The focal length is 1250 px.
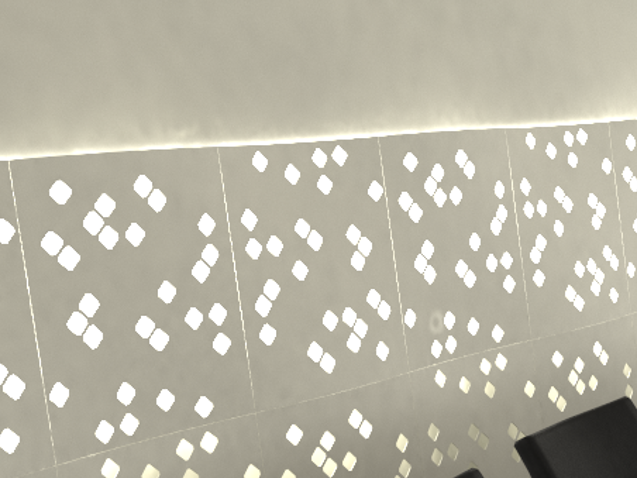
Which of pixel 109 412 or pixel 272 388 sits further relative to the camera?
pixel 272 388

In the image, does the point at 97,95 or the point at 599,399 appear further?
the point at 599,399

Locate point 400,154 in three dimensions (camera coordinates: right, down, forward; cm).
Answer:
(23, -23, 352)

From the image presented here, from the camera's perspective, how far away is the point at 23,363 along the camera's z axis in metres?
2.56

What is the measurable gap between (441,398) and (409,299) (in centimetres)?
31

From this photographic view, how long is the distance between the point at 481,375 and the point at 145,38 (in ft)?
4.76

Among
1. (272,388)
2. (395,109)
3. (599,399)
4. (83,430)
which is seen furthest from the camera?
(599,399)

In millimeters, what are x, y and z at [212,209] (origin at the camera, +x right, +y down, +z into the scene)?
(-255, -70, 2994)

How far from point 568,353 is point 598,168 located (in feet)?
2.17

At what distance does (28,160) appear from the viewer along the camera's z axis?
2630mm

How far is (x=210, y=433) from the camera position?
294 cm

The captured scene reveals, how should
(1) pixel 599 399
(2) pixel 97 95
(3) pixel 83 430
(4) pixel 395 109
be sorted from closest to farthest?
(3) pixel 83 430
(2) pixel 97 95
(4) pixel 395 109
(1) pixel 599 399

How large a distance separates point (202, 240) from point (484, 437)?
128 cm

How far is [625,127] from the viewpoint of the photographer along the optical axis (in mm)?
4391

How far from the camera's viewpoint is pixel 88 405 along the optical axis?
2685 mm

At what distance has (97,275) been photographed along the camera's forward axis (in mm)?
2727

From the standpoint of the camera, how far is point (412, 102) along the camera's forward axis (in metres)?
3.69

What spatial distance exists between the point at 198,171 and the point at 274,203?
27 cm

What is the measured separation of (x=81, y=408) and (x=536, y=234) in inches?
70.9

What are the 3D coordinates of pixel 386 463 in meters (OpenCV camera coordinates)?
(0.18, 0.60, 3.35)

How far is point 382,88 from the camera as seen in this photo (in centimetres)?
360

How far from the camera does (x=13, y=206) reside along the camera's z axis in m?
2.60

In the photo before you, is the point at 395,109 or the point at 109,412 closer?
the point at 109,412
